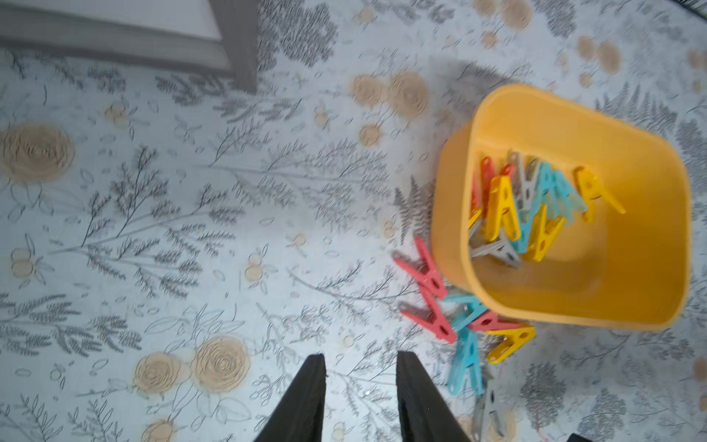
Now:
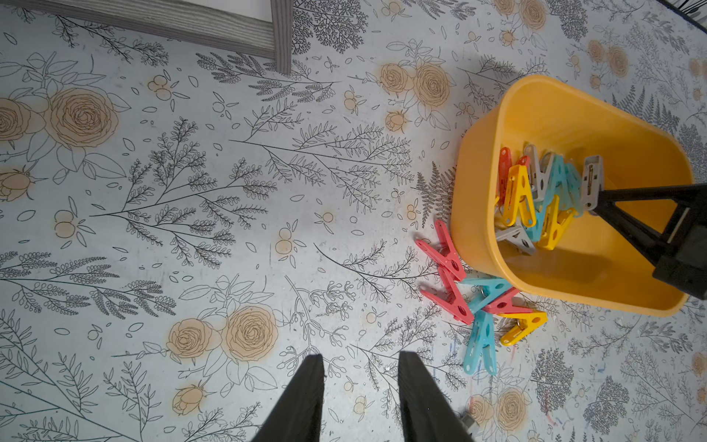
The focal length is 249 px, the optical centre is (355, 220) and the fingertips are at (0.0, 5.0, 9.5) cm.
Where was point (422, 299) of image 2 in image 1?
[403, 318]
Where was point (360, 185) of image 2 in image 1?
[333, 204]
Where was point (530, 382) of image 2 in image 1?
[519, 398]
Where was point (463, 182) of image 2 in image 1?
[440, 197]
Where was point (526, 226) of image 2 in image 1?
[511, 239]
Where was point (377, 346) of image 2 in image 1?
[356, 370]
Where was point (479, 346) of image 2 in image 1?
[464, 365]
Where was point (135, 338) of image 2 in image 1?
[100, 376]
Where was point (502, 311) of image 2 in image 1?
[486, 328]
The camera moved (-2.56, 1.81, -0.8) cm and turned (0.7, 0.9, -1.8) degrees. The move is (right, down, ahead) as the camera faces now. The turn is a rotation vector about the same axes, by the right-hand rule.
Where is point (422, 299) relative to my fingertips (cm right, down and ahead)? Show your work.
Same point in image 1: (403, 318)
Lens distortion: small
Without the rotation = (403, 318) rotated by (-0.7, -0.9, 1.8) degrees = (396, 323)
Disparity in x = 396 - 422 = -26 px
Pixels from centre = 396 - 355 = 41 px
Depth = (focal length * move right - pixels from centre * move ahead) / disparity = (249 * (-2.56) - 41 * (-0.8)) / (-26) = (-637.44 - (-32.8)) / (-26) = -604.64 / (-26) = 23.3 cm
Right of the camera: about 6.3 cm
Down from the camera: about 6.8 cm
Offset = (right, down, depth) - fingertips = (6.3, 6.8, 23.3) - (0.0, 5.0, 9.5) = (6.3, 1.8, 13.8) cm
Between the fingers? no
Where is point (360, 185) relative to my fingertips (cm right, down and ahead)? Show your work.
Same point in image 1: (333, 204)
Lens distortion: small
Without the rotation = (333, 204) rotated by (-0.7, -0.9, 1.8) degrees = (330, 206)
Disparity in x = 330 - 360 = -30 px
Pixels from centre = 330 - 355 = -25 px
Depth = (focal length * move right - pixels from centre * move ahead) / disparity = (249 * (-2.56) - (-25) * (-0.8)) / (-30) = (-637.44 - 20) / (-30) = -657.44 / (-30) = 21.9 cm
Right of the camera = (x - centre x) * depth / focal length = (360 - 355) * 21.9 / 249 = 0.4 cm
Down from the camera = (y - centre y) * depth / focal length = (185 - 220) * 21.9 / 249 = -3.1 cm
Offset = (right, down, depth) - fingertips = (0.4, -3.1, 21.9) - (0.0, 5.0, 9.5) = (0.4, -8.1, 12.4) cm
Between the fingers? no
